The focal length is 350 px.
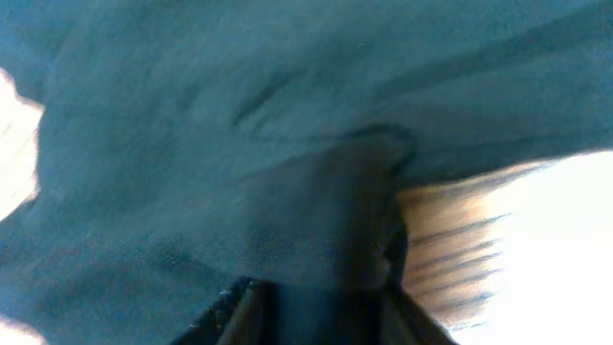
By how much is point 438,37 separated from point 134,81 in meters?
0.108

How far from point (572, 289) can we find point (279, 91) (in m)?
0.105

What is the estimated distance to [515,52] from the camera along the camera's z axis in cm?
9.5

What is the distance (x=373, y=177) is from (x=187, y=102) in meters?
0.072

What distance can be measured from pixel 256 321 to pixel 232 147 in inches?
2.36

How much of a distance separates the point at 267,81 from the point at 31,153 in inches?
5.08

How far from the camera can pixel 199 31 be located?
12.4 cm

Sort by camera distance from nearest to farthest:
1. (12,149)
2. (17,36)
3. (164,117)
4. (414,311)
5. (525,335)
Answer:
(414,311) < (525,335) < (164,117) < (17,36) < (12,149)

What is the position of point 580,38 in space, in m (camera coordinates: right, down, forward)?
(0.074, -0.036, 0.090)

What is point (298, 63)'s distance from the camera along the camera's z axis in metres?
0.113

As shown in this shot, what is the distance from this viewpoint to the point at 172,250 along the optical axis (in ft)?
0.410

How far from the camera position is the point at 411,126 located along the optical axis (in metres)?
0.104

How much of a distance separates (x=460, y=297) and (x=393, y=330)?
0.044 m

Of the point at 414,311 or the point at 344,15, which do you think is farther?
the point at 344,15

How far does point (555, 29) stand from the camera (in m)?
0.092

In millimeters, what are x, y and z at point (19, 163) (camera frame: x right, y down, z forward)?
(-137, -4, 171)

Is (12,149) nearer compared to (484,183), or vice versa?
(484,183)

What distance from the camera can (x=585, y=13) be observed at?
0.292ft

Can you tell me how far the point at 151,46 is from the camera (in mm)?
130

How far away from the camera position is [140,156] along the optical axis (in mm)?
134

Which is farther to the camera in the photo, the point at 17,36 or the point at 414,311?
the point at 17,36

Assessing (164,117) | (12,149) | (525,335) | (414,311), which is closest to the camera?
(414,311)

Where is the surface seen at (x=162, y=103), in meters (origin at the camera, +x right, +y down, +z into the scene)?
(-0.053, -0.025, 0.130)
